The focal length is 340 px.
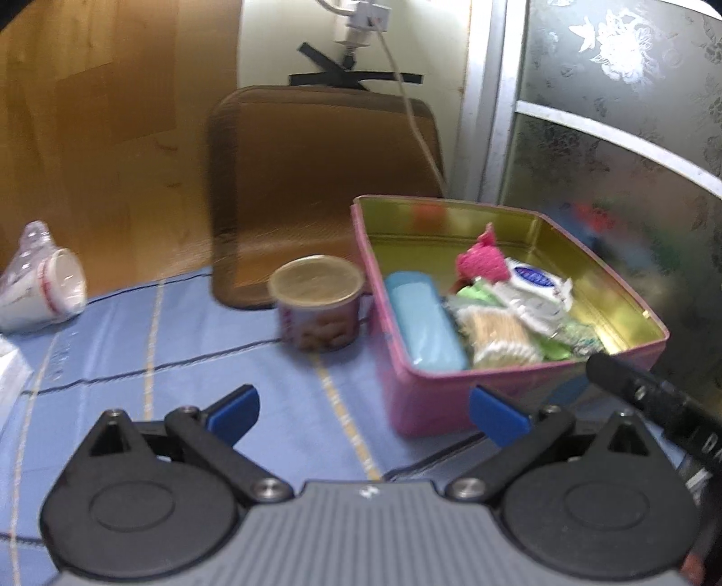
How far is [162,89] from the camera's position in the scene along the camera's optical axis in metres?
0.298

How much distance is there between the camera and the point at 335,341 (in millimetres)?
290

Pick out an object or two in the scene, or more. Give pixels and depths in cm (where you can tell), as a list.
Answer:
- frosted glass door [609,158]
- pink knitted ball [481,266]: 35.9 cm
- blue case [424,325]: 27.9 cm
- round snack cup [321,307]: 26.6 cm
- white packet [537,280]: 39.5 cm
- pink tin box [433,392]: 19.6 cm

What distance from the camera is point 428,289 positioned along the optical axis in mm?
319

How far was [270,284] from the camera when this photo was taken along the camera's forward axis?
287 millimetres

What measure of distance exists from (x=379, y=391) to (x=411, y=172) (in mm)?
359

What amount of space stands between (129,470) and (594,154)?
588 mm

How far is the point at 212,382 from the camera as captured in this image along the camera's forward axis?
25.4 cm

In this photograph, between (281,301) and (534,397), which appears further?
(281,301)

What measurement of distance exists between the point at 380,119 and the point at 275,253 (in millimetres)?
245

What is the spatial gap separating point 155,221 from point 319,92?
0.292m

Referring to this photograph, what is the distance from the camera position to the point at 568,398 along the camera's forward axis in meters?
0.234

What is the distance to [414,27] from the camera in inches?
15.83

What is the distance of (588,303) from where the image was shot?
14.66 inches

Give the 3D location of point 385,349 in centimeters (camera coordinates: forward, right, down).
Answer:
(23.2, 1.1, 2.8)

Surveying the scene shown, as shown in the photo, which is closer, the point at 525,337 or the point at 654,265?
the point at 525,337

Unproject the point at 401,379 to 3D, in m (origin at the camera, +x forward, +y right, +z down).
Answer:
(0.200, 0.020, 0.043)

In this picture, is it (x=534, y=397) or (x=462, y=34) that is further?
(x=462, y=34)
